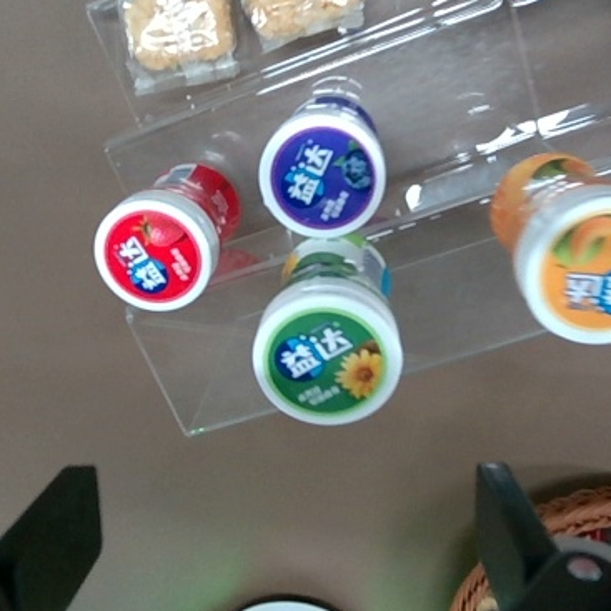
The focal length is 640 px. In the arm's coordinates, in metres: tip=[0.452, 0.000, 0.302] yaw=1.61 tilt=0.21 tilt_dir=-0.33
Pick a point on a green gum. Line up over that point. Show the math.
Green gum: at (328, 343)
Spot straight below the gripper: (324, 327)
Gap right in the image ≈ 0.001 m
Gap up in the image ≈ -0.006 m
Image right, in the arm's axes = (cos(yaw), sin(yaw)) = (cos(1.61), sin(1.61)) = (-0.039, 0.999)
Image up, in the arm's axes = (-sin(yaw), cos(yaw)) = (-0.999, -0.039)
Move = gap right × image right + gap up × image up = 0.001 × (-0.039, 0.999) + (-0.006) × (-0.999, -0.039) = (0.006, 0.001) m
Goal = tip + move = (0.452, 0.000) + (0.006, 0.001) = (0.458, 0.001) m
Distance to move = √(0.006² + 0.001²) = 0.006 m
Lined up before the move (within 0.02 m)? 0.006 < 0.02, so yes
